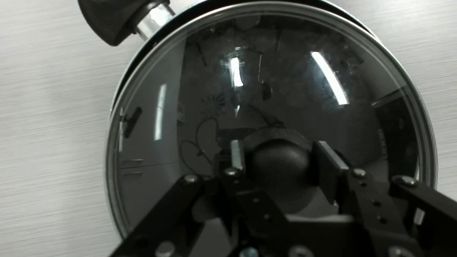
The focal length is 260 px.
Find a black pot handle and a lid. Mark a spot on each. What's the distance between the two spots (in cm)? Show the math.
Black pot handle: at (113, 16), depth ≈ 20.1 cm
Lid: at (270, 64), depth ≈ 19.9 cm
Offset across the image ≈ 12.6 cm
Depth offset = 20.1 − 19.9 = 0.2 cm
Straight-line distance = √(offset across the image² + depth offset²) = √(12.6² + 0.2²) = 12.6 cm
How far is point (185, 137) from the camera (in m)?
0.207
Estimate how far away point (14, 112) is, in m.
0.310
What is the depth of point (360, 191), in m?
0.105
